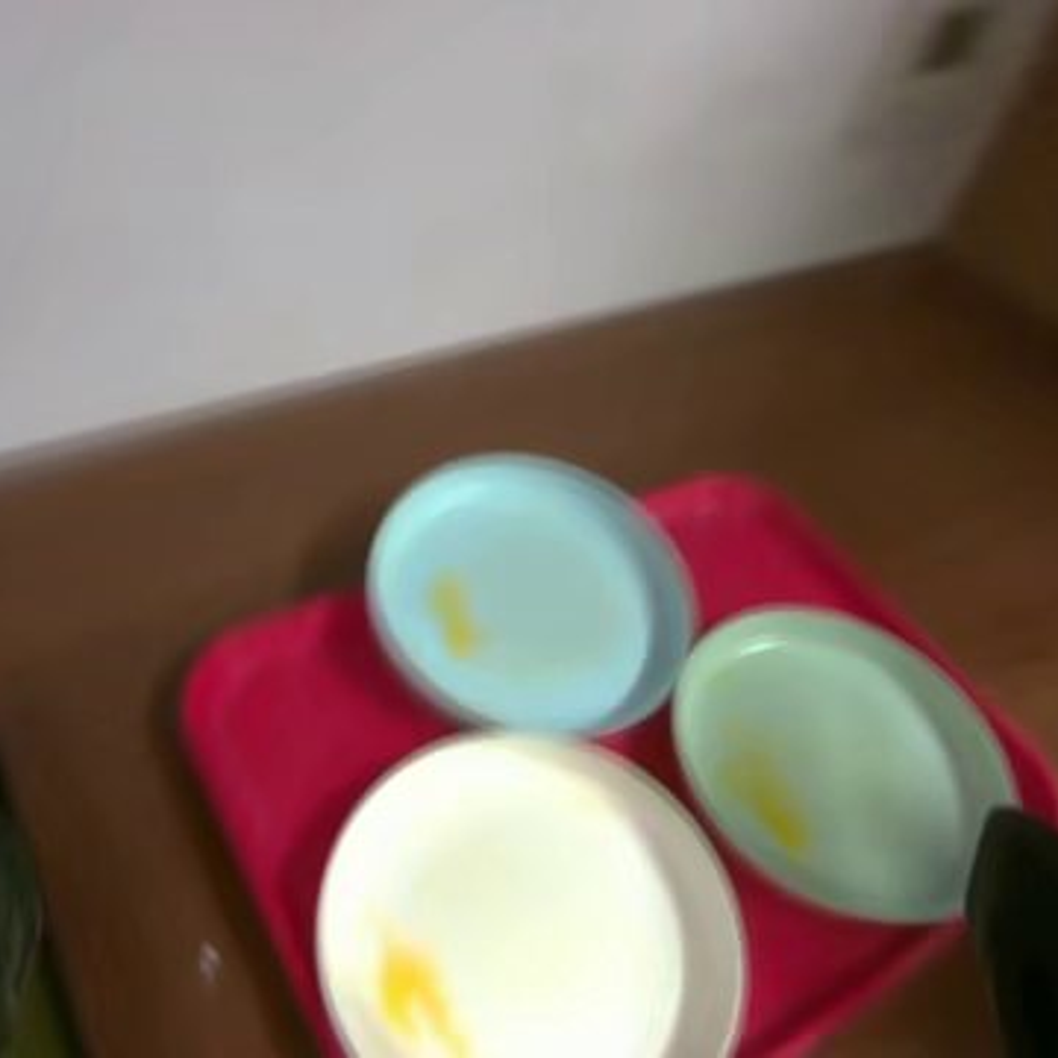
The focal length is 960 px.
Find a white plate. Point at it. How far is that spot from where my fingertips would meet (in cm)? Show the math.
Where the fingertips would meet: pixel (500, 869), depth: about 9.5 cm
White plate: pixel (527, 915), depth: about 44.1 cm
Ahead = object depth - fingertip depth = 44.1 - 9.5 = 34.6 cm
Right of the fingertips: about 0.9 cm
Down from the fingertips: about 14.4 cm
Straight-line distance = sqrt(ahead^2 + right^2 + down^2) = sqrt(34.6^2 + 0.9^2 + 14.4^2) = 37.5 cm
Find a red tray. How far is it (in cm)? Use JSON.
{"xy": [307, 718], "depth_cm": 49.5}
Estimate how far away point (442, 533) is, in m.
0.575
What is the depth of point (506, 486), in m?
0.603
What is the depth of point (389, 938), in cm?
42.2
